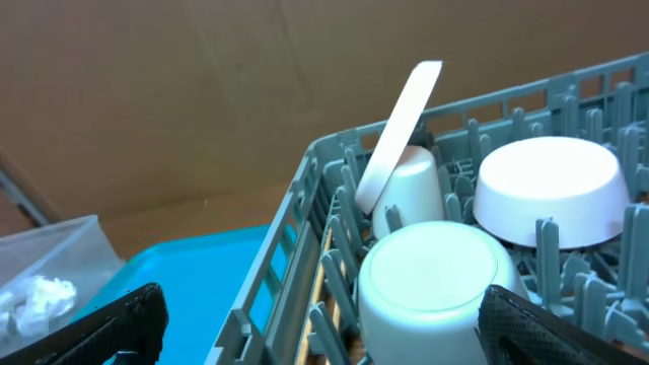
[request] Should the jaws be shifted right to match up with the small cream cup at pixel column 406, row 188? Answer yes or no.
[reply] Yes.
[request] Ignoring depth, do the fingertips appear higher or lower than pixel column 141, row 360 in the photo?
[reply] In the photo, the fingertips appear higher than pixel column 141, row 360.
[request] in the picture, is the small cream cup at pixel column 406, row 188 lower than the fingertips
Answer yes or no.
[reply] No.
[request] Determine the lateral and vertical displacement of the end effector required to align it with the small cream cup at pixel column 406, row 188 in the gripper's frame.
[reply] You'd move 74 millimeters to the right and 56 millimeters down.
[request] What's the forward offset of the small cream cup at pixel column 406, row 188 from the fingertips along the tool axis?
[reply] 193 millimeters ahead.
